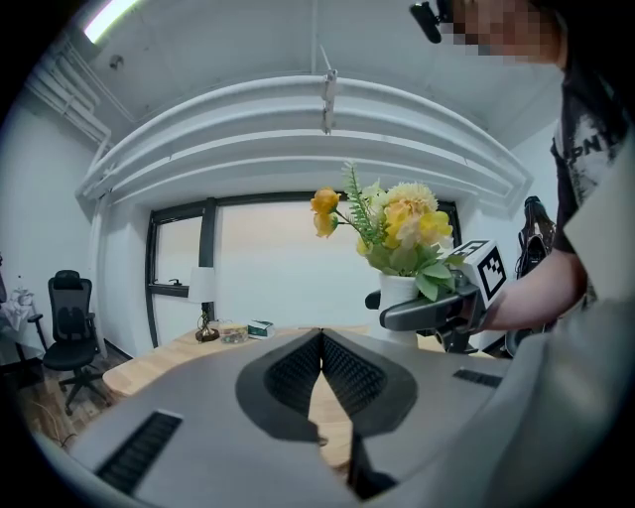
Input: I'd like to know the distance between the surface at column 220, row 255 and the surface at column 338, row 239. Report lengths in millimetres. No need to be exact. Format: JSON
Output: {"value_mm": 1051}
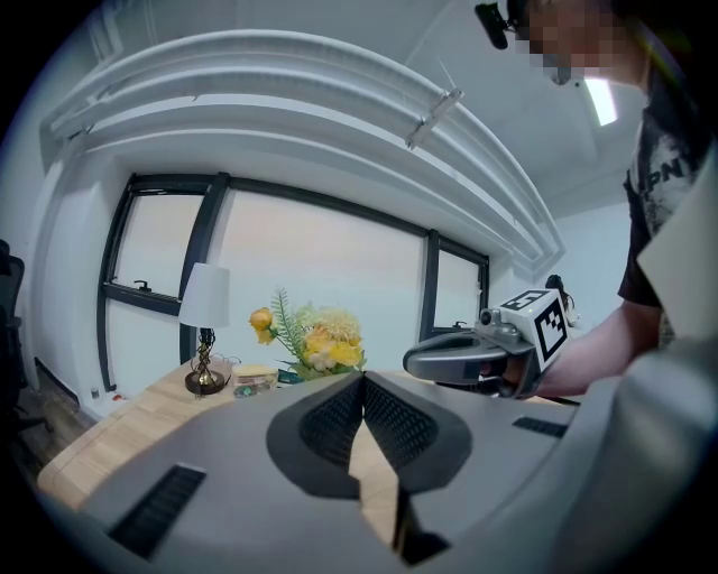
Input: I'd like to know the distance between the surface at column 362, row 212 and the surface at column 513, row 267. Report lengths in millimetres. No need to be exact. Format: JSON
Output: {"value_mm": 1654}
